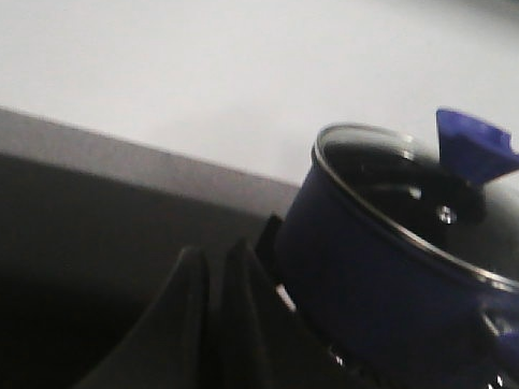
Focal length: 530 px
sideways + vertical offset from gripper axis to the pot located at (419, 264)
3.6 inches to the right, 2.6 inches down.
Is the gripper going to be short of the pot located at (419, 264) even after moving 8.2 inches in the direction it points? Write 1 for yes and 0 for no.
0
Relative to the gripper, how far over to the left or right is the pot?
3.6 inches to the right.
